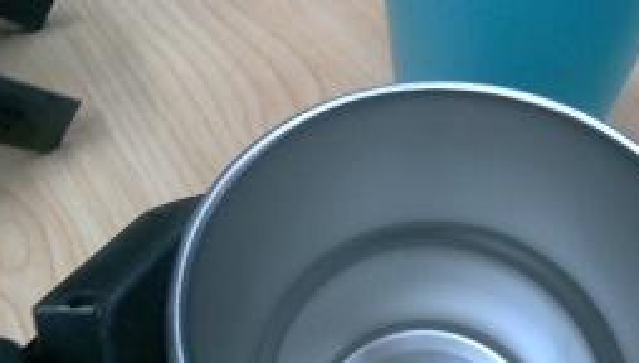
camera depth of the surface at column 109, row 346:
63 millimetres.
the surface at column 147, row 89 z distance from camera:
247 millimetres.
camera-to-surface at column 157, row 86 distance:
248 millimetres.
which nearer the surface at column 637, row 99 vs the surface at column 132, row 16:
The surface at column 637, row 99.
the surface at column 51, row 79 observed depth:
259 millimetres.
viewer distance to the surface at column 152, row 155:
219 millimetres.
the surface at column 109, row 346 ↔ the surface at column 152, row 155 distance:
163 millimetres.
